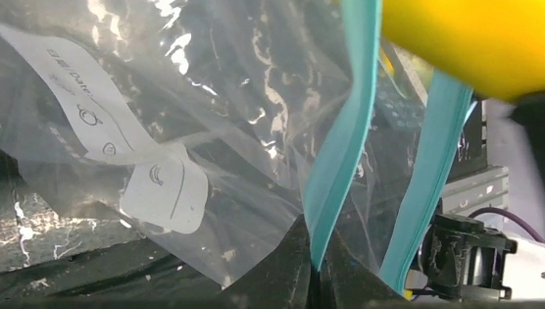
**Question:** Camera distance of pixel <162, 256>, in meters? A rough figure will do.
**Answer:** I'd estimate 0.36 meters.

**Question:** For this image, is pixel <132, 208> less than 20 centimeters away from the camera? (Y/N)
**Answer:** N

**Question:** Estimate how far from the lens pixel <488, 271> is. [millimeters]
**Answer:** Around 381 millimeters.

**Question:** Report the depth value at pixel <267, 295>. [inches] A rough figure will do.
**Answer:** Somewhere near 3 inches.

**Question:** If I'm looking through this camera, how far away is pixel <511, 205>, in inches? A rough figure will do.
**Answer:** I'd estimate 26 inches.

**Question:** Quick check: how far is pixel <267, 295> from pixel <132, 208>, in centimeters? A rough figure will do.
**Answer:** About 27 centimeters, straight-line.

